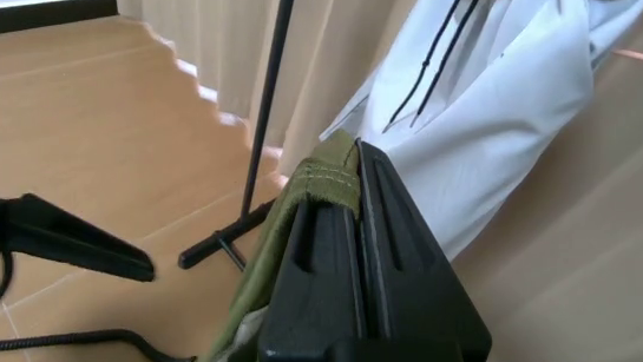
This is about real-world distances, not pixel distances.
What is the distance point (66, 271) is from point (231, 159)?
531 millimetres

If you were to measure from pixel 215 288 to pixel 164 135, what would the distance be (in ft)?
1.84

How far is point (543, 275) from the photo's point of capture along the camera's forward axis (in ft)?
2.51

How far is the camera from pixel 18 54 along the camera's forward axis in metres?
1.38

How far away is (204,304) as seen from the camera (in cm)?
93.9

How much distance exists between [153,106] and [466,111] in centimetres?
126.2

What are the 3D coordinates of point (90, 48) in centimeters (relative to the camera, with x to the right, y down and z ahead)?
(-89.4, -51.1, 144.6)

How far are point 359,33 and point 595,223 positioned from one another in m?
0.57

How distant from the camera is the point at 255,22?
3.138 feet

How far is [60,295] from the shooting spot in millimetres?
902

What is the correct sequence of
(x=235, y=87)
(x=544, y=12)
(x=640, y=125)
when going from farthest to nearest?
(x=235, y=87)
(x=640, y=125)
(x=544, y=12)

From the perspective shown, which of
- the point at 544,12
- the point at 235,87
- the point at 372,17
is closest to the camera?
the point at 544,12

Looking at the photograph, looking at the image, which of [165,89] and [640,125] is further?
[165,89]

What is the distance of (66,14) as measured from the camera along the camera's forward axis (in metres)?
1.57

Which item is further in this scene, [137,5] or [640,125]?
[137,5]

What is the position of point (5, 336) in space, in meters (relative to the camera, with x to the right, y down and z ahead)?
(-0.690, 0.339, 0.828)

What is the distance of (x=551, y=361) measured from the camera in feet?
2.81

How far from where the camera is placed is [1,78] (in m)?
1.30

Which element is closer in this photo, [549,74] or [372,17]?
[549,74]

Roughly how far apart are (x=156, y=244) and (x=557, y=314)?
959 mm

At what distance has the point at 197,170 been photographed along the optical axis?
1.18 meters

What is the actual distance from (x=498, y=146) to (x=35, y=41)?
1769 millimetres

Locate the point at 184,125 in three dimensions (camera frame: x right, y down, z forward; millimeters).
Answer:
(-460, -186, 1279)
